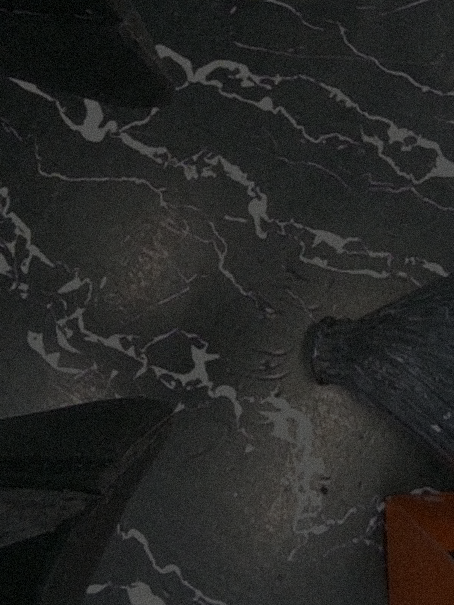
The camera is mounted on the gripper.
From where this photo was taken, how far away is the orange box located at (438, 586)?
~0.190 meters

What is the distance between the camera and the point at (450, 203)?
~0.294 meters

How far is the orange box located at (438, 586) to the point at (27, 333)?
~0.214 meters

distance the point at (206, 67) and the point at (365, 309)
~0.152 meters

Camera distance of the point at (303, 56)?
~0.309 meters

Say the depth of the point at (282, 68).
~0.309 meters

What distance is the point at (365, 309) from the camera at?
~0.291 meters

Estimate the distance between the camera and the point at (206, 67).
~0.312 meters

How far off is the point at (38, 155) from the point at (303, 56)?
~0.149 meters

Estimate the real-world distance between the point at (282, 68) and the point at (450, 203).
~0.111 meters

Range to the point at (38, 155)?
~0.313 meters

